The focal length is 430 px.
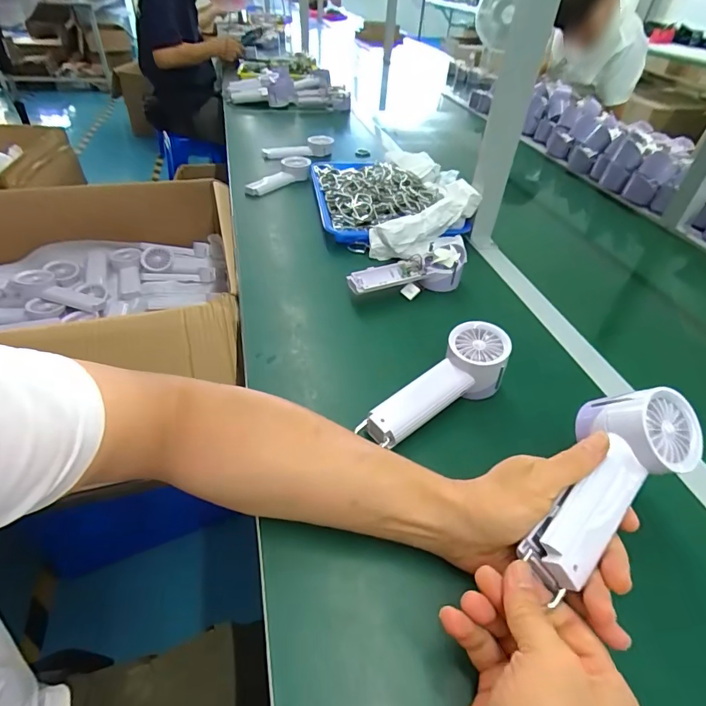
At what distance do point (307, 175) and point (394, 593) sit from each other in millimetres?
850

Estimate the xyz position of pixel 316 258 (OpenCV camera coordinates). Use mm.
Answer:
(-59, -152, 688)

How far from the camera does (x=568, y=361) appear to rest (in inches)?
21.52

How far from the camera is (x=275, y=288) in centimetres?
62.9

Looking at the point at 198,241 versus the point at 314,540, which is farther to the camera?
the point at 198,241

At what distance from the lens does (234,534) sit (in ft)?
3.661

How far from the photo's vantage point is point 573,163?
44.58 inches

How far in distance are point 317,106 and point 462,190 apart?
0.975 metres

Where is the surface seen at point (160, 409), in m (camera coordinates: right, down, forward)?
(-0.144, 0.042, 0.323)

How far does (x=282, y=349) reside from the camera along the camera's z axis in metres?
0.524

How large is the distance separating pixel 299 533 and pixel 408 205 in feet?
2.057

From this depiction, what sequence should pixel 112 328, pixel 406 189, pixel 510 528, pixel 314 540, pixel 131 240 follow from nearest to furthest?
pixel 510 528 → pixel 314 540 → pixel 112 328 → pixel 406 189 → pixel 131 240

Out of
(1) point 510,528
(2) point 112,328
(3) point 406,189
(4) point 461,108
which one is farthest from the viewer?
(4) point 461,108

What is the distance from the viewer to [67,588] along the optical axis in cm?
99.1

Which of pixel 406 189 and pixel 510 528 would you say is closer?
pixel 510 528

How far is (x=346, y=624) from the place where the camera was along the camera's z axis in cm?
31.5

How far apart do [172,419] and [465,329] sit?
313 mm

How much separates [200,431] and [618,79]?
2.082m

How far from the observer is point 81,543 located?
102.1 centimetres

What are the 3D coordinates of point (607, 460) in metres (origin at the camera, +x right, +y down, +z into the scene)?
(0.183, 0.078, 0.311)

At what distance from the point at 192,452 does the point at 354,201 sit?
1.946 feet

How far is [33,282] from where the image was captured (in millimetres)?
815

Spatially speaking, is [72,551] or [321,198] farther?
[72,551]
